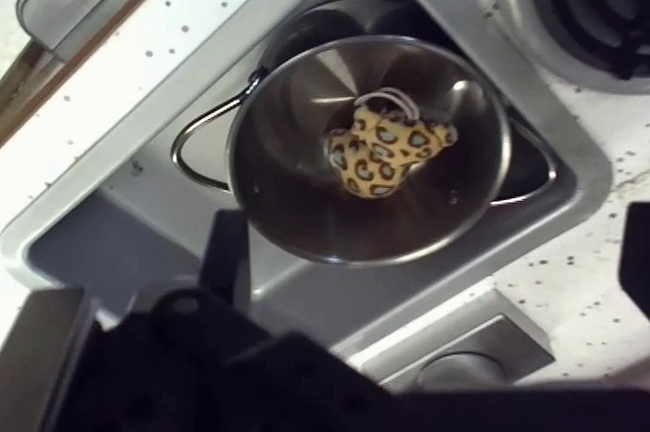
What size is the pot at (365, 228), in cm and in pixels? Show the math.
Real span ≈ 12.4 cm
Edge pixels: (229, 150), (510, 150)
Span in the image = 510 - 229 = 281 px
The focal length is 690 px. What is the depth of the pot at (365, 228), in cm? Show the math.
Depth = focal length × real span / span in the image = 690 × 12.4 / 281 = 30.4 cm
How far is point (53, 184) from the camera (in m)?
0.308
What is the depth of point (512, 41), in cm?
26.8
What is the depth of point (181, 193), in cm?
38.7
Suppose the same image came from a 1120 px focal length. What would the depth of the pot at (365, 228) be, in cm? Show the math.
Depth = focal length × real span / span in the image = 1120 × 12.4 / 281 = 49.4 cm
